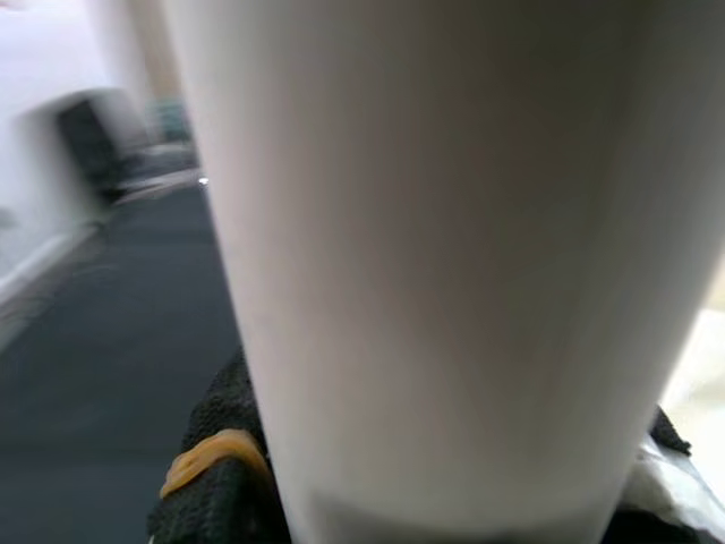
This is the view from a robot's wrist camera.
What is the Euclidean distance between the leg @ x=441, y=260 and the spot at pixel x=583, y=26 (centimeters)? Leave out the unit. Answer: 2.1
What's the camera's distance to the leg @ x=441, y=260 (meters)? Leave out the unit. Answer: 0.042
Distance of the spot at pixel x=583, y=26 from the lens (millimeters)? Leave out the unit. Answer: 33
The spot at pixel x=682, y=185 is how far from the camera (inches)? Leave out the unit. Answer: 1.6
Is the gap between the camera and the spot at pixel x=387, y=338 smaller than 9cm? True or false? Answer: true
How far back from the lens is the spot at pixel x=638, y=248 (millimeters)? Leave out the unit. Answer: 42
